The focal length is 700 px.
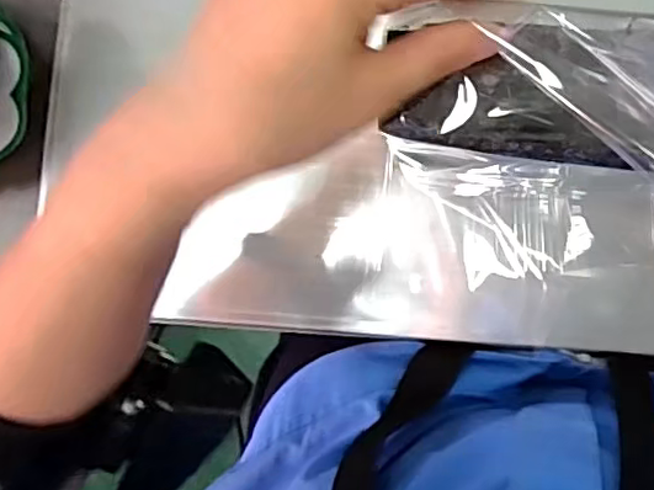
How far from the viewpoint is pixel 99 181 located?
0.226 m

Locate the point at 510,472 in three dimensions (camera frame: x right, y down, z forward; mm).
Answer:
(90, 105, 339)

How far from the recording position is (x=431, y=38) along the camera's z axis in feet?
0.743

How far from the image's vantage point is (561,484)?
0.333 m

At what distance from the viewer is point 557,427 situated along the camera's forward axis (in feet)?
1.174

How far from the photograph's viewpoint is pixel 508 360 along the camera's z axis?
44.7cm

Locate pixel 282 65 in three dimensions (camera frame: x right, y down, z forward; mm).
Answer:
(-11, -52, 204)

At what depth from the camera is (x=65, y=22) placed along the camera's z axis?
17.87 inches

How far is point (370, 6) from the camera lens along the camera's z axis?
8.05 inches

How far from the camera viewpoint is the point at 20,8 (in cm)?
48.1

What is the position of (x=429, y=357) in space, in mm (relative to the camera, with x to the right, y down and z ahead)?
(68, 68, 449)

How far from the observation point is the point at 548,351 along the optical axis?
0.444m
